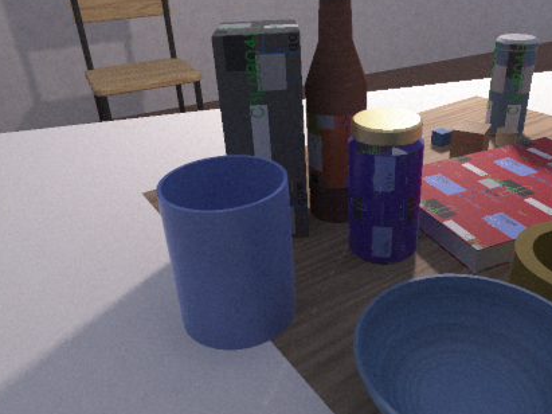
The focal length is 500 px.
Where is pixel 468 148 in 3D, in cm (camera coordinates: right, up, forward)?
(24.3, 7.4, 61.0)

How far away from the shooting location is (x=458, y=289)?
13.47 inches

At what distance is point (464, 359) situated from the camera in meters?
0.332

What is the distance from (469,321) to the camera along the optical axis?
340 millimetres

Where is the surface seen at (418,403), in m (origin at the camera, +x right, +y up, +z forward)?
(0.089, -0.122, 0.305)

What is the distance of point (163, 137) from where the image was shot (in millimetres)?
767

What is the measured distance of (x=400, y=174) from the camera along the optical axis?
39.1 cm

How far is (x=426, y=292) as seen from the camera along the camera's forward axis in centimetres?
34.3

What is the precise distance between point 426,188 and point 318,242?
13.0 cm

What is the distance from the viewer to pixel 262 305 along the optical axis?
35.3 centimetres

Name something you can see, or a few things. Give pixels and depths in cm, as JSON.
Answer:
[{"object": "book", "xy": [525, 194], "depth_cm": 48.3}, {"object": "jar", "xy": [384, 184], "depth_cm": 39.6}, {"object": "mug", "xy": [230, 249], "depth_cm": 32.3}]

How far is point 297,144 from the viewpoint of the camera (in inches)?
17.40

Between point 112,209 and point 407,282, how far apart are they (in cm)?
36.5
